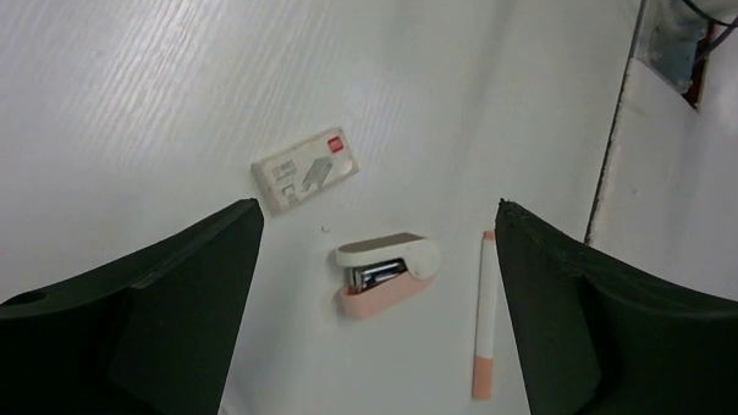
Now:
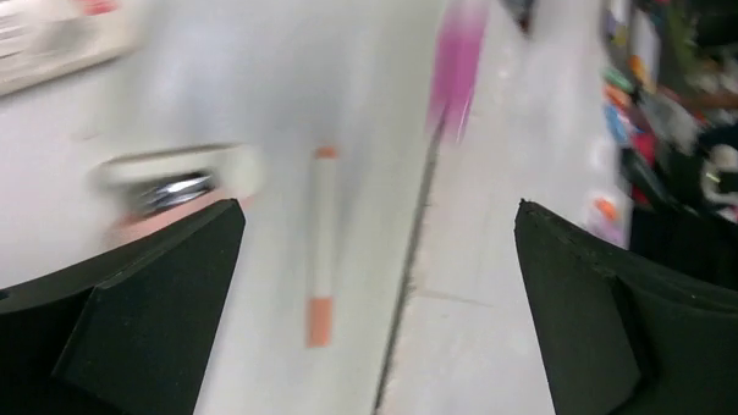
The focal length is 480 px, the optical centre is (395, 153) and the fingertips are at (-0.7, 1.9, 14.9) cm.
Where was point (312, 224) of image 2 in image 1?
[478, 296]
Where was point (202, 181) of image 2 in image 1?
[395, 265]
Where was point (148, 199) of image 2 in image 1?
[361, 279]
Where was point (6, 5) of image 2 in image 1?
[288, 154]
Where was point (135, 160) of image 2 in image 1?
[352, 249]
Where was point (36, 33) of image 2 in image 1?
[301, 170]
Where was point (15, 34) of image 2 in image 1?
[291, 173]
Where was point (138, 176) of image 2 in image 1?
[353, 262]
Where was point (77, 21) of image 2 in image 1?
[323, 159]
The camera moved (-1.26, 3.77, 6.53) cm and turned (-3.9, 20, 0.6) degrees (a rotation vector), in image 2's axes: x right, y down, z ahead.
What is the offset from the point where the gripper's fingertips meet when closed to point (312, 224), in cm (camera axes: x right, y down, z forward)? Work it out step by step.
In image 1: (478, 296)
Lens distortion: small
Without the rotation = (478, 296) rotated by (3.9, -20, -0.6) degrees = (310, 261)
Parallax in y = 261 - 224 = 37 px
Pixels from centre = 261 - 153 = 108 px
Depth = (focal length * move down - pixels from centre * move ahead) / parallax = (480 * 3.77 - 108 * 6.53) / 37 = (1809.6 - 705.24) / 37 = 1104.36 / 37 = 29.8 cm
Right of the camera = (x - centre x) * depth / focal length = (312 - 395) * 29.8 / 480 = -5.2 cm
Down from the camera = (y - centre y) * depth / focal length = (224 - 153) * 29.8 / 480 = 4.4 cm
Offset = (right, down, depth) - fingertips = (-5.2, 4.4, 29.8) - (-0.7, 1.9, 14.9) = (-4.5, 2.5, 14.9) cm
Would the fingertips close on that exact spot? no
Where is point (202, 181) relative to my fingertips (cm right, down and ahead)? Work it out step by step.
In image 1: (395, 265)
Lens distortion: small
Without the rotation = (395, 265) rotated by (3.9, -20, -0.6) degrees = (223, 238)
Parallax in y = 238 - 181 = 57 px
Pixels from centre = 238 - 153 = 85 px
Depth = (focal length * move down - pixels from centre * move ahead) / parallax = (480 * 3.77 - 85 * 6.53) / 57 = (1809.6 - 555.05) / 57 = 1254.55 / 57 = 22.0 cm
Right of the camera = (x - centre x) * depth / focal length = (202 - 395) * 22.0 / 480 = -8.8 cm
Down from the camera = (y - centre y) * depth / focal length = (181 - 153) * 22.0 / 480 = 1.3 cm
Offset = (right, down, depth) - fingertips = (-8.8, 1.3, 22.0) - (-0.7, 1.9, 14.9) = (-8.1, -0.6, 7.1) cm
Would the fingertips close on that exact spot? no
